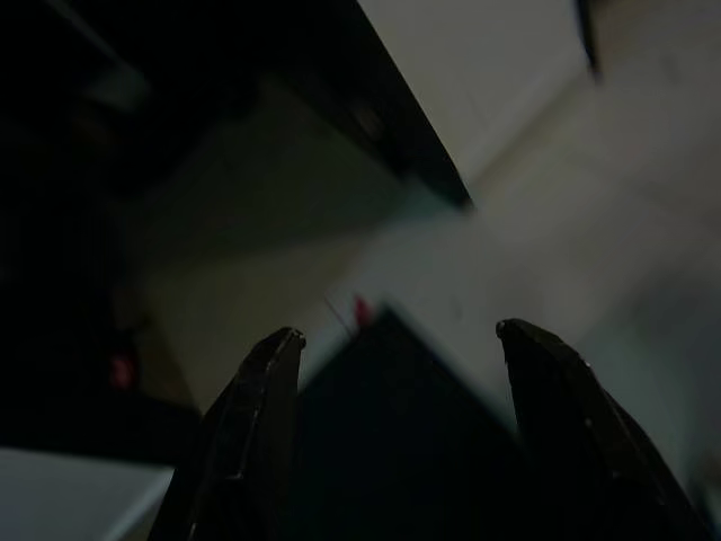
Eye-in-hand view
nearer the camera, the spot at [653, 259] or the spot at [548, 340] = The spot at [548, 340].
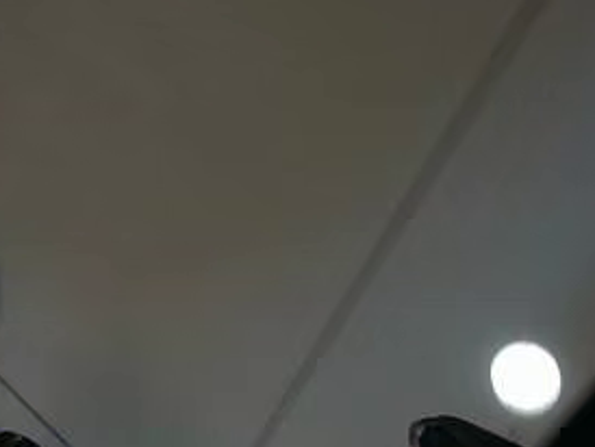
nearer the camera, the spot at [1, 350] or the spot at [452, 103] = The spot at [452, 103].
